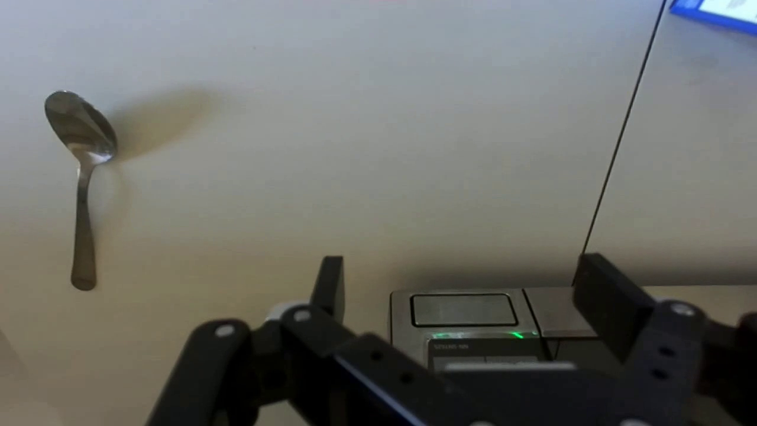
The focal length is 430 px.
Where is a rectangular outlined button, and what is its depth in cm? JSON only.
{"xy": [463, 311], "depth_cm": 27.6}
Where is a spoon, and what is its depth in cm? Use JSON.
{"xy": [83, 196], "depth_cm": 28.7}
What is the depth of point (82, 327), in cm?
35.7
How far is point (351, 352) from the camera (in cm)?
9.2
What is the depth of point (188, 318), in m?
0.348
